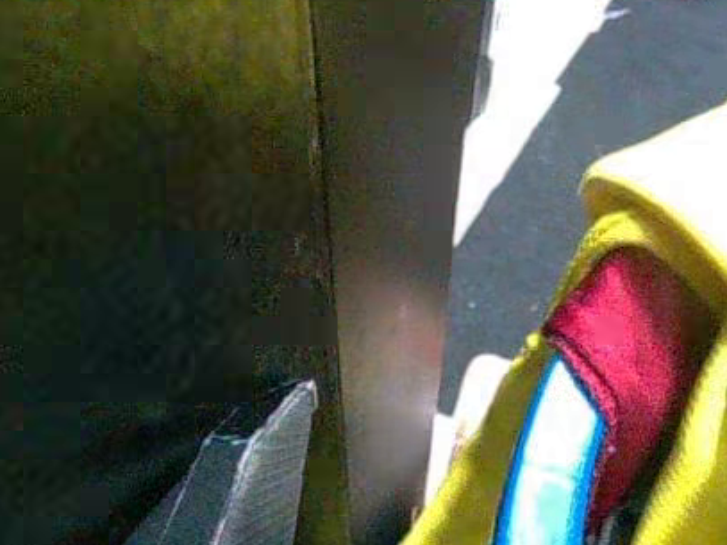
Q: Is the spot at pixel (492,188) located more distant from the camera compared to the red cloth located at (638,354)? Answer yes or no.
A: Yes
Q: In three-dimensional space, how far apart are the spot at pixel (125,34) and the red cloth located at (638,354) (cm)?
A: 8.2
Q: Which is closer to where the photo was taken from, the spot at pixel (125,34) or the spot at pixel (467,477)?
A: spot at pixel (125,34)
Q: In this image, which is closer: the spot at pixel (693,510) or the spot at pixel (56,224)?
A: spot at pixel (56,224)
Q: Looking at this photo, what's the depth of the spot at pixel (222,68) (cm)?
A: 8.7
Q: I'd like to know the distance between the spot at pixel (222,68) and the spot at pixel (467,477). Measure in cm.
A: 8.5
